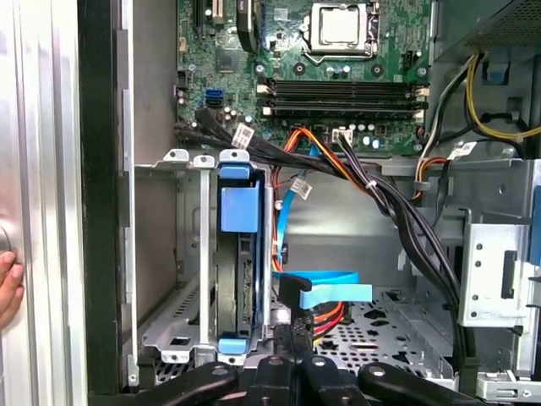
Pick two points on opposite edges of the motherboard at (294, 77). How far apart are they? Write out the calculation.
Actual size ≈ 24.1 cm
Edges: (178, 77), (428, 77)
Size in the image = 428 - 178 = 250 px
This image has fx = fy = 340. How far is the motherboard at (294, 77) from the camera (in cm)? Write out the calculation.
Depth = focal length * actual size / size in the image = 340 * 24.1 / 250 = 32.8 cm
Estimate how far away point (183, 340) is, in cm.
22.0
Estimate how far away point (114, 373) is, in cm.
19.0
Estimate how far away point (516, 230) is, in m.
0.19
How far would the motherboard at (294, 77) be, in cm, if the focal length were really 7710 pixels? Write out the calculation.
Depth = focal length * actual size / size in the image = 7710 * 24.1 / 250 = 743.2 cm
